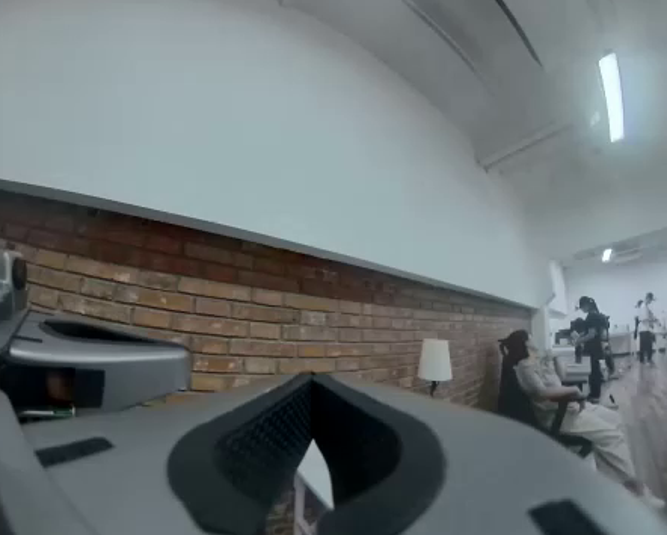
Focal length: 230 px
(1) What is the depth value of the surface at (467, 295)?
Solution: 151.8 cm
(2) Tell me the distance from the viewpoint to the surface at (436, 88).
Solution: 159.1 cm
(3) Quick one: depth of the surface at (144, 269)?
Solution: 55.1 cm
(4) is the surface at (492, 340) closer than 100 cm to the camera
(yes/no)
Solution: No
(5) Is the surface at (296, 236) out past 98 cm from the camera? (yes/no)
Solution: No
